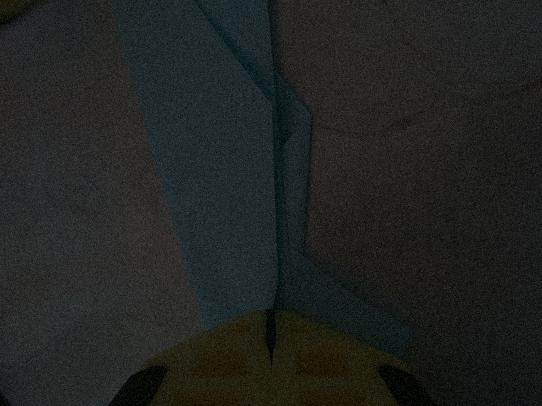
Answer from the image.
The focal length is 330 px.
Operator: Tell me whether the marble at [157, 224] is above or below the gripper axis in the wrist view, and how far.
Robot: 1.1 centimetres up
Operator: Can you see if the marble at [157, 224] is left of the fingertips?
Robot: yes
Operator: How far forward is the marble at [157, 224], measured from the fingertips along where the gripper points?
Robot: roughly 3.9 centimetres
